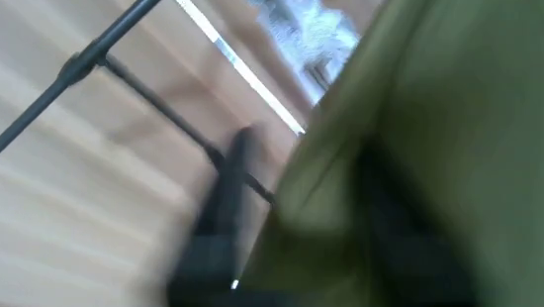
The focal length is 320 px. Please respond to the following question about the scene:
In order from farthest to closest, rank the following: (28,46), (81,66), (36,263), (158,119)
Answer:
(36,263), (158,119), (28,46), (81,66)

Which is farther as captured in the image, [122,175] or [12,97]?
[122,175]

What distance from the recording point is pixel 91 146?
895 mm

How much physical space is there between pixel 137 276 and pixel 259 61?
998 millimetres

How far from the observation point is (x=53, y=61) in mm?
740

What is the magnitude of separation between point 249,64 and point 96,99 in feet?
1.300

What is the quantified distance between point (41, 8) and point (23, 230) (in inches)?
28.07

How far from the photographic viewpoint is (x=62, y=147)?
0.879 m

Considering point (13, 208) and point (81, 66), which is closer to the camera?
point (81, 66)

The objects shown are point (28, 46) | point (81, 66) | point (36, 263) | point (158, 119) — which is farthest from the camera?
point (36, 263)

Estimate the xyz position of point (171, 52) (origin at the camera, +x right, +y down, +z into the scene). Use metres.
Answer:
(-0.256, -0.254, 0.815)

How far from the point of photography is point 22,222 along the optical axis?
39.19 inches

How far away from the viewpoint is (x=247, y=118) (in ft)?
3.231

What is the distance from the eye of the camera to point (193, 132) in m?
0.626

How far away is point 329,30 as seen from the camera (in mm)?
401

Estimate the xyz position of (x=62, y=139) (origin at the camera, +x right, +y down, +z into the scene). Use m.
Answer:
(-0.566, -0.039, 0.867)

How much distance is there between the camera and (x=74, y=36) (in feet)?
2.356

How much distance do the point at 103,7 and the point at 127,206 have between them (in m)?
0.617

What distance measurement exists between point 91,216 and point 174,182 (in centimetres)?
29.6

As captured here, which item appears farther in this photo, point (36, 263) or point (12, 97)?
point (36, 263)

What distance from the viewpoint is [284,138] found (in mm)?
1041

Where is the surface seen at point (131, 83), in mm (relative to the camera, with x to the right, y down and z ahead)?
(-233, -114, 529)

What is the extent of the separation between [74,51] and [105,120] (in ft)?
0.598
